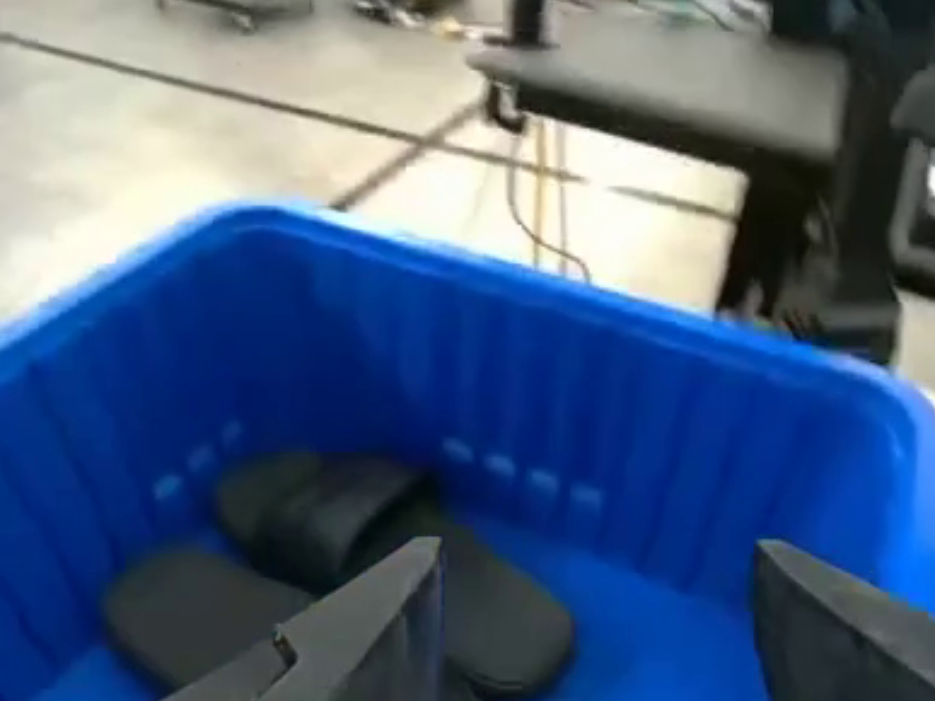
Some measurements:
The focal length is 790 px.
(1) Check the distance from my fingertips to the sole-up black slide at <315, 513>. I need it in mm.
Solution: Estimated at 403 mm.
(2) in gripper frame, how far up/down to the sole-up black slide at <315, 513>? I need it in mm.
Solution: You'd move 156 mm down.
